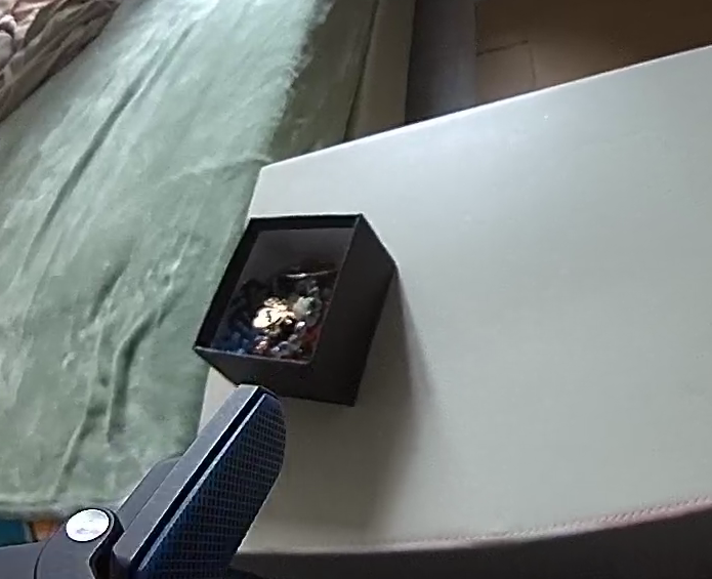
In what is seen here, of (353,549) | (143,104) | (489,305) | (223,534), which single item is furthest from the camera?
(143,104)

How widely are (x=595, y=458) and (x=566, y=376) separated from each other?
0.055 m

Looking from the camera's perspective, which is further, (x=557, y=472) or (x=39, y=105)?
(x=39, y=105)

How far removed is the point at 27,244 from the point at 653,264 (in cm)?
79.0

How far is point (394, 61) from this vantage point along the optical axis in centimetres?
112.3

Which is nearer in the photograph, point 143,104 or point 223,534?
point 223,534

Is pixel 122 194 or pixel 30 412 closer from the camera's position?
pixel 30 412

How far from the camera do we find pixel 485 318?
40.1cm

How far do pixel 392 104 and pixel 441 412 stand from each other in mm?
793

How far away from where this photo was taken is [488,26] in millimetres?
1357

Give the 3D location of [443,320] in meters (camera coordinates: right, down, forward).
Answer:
(0.057, 0.020, 0.417)

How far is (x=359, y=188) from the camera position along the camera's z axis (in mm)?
531

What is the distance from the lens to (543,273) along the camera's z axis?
397mm

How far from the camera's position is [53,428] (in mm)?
553

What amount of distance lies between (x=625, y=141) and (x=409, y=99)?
37.73 inches

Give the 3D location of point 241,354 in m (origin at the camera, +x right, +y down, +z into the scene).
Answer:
(-0.075, 0.042, 0.401)

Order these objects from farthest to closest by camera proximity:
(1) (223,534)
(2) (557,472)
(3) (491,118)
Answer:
(3) (491,118)
(2) (557,472)
(1) (223,534)

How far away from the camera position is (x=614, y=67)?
1.094 m

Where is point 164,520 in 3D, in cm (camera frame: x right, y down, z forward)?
(-3.0, 3.4, 8.6)

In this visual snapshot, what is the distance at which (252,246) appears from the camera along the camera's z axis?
477 mm

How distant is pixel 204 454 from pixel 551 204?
1.225 feet

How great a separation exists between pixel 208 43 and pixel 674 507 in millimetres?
880

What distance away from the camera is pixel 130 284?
0.613m
